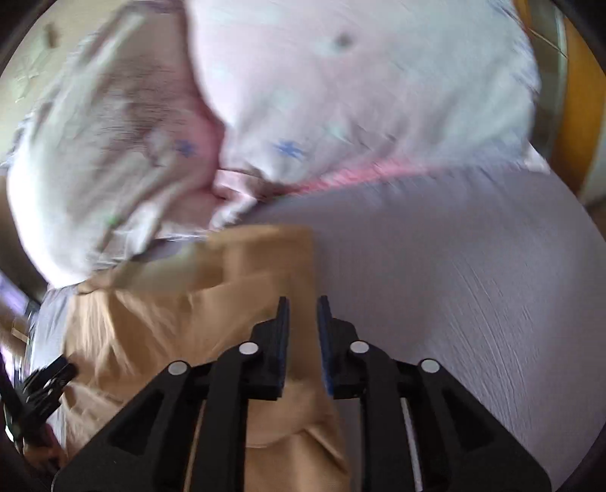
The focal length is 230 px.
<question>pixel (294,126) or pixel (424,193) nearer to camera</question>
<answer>pixel (294,126)</answer>
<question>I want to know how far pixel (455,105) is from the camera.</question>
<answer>6 inches</answer>
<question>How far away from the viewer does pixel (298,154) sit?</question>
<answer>8 inches</answer>
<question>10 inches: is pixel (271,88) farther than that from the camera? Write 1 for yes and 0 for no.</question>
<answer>0</answer>
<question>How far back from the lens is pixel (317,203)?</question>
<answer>9 inches</answer>
